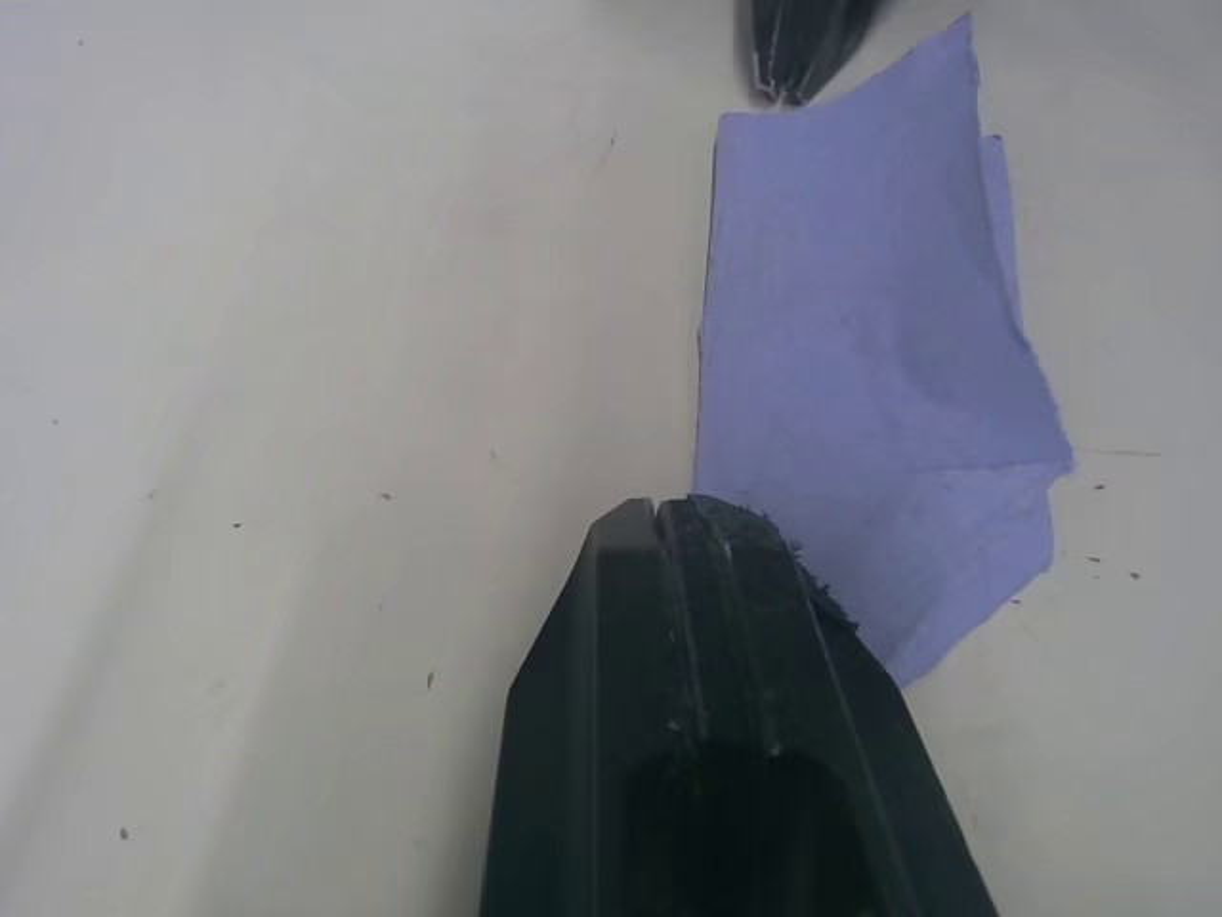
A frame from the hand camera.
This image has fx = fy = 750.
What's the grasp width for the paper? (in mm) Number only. 45
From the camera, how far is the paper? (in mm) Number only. 102
